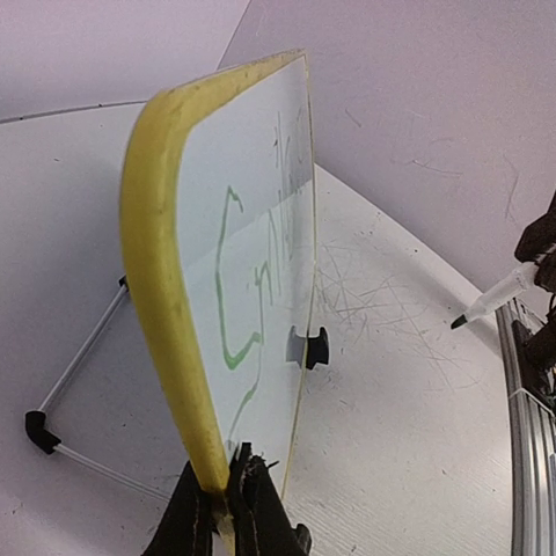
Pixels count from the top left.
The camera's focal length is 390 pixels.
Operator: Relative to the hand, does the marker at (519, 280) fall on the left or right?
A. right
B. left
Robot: A
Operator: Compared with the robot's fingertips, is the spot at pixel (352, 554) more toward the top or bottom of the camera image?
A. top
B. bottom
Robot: B
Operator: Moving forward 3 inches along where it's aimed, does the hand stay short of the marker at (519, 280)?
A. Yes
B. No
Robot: B
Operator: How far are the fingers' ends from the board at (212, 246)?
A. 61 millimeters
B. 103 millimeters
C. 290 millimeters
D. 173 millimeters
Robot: A
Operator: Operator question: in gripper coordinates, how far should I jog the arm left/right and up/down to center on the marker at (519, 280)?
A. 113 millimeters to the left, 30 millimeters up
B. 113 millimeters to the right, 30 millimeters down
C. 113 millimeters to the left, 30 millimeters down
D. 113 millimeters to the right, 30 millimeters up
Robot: D
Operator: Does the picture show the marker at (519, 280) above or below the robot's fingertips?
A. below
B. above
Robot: B
